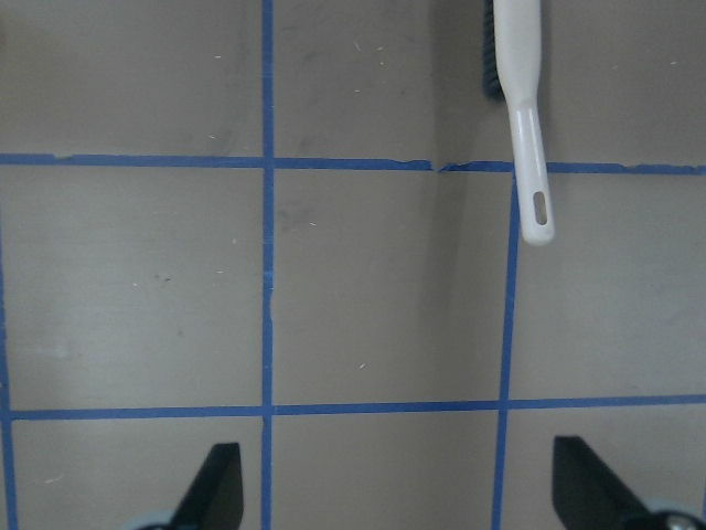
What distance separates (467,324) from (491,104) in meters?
0.212

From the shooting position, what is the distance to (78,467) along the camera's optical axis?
0.495m

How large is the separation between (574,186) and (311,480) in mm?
391

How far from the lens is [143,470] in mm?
500

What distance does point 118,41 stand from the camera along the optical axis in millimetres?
449

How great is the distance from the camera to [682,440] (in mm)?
544

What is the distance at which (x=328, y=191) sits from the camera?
48.1cm

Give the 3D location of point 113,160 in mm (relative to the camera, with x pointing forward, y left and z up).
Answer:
(462, 218, 96)

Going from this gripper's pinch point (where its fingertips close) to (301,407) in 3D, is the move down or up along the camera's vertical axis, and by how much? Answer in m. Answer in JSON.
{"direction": "down", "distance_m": 0.082}

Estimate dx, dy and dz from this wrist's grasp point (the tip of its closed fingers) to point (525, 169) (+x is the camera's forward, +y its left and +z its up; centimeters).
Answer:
(25.5, -12.7, 13.7)

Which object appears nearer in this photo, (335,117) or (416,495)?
(335,117)

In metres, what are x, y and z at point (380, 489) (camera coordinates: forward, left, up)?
(0.523, -0.026, -0.228)

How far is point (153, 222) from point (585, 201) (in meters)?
0.413

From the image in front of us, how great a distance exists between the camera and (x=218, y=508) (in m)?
0.123

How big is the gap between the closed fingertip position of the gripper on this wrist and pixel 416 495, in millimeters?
410

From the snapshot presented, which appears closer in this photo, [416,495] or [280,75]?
[280,75]

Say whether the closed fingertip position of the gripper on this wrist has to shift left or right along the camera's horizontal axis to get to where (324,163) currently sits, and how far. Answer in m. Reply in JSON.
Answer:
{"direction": "left", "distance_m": 0.040}

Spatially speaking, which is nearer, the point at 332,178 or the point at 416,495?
the point at 332,178

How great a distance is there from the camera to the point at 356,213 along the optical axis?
486mm

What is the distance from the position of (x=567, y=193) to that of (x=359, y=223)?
0.677 feet

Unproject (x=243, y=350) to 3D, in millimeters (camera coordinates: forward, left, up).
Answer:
(493, 107, -81)

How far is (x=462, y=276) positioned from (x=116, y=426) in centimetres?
36.5

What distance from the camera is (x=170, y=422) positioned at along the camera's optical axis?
496 millimetres

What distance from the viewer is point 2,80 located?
0.446m

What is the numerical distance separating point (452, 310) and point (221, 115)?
28.6cm
